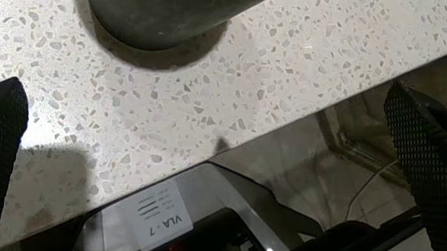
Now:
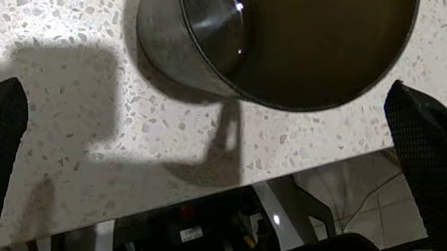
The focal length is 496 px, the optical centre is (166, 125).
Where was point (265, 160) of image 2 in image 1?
[247, 118]
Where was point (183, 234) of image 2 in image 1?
out of view
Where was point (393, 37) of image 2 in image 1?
out of view
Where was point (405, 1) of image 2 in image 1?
out of view
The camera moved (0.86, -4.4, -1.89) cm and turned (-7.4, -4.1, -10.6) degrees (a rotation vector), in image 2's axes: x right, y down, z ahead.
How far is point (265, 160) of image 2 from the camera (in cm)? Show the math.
Match in image 1: (247, 118)
Lens distortion: small
Corrected for the turn = (247, 118) rotated by (7.4, 4.1, 10.6) degrees = (291, 72)
Shift in y = 72 − 160 = -88 px
Pixels from centre = 72 − 125 = -53 px
Depth = (focal length × move down − pixels from centre × move ahead) / shift = (496 × (-4.4) − (-53) × (-1.89)) / (-88) = (-2182.4 − 100.17) / (-88) = -2282.57 / (-88) = 25.9 cm
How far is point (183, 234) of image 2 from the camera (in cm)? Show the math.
Match in image 1: out of view, so can't triangulate
Depth ≈ 90.5 cm
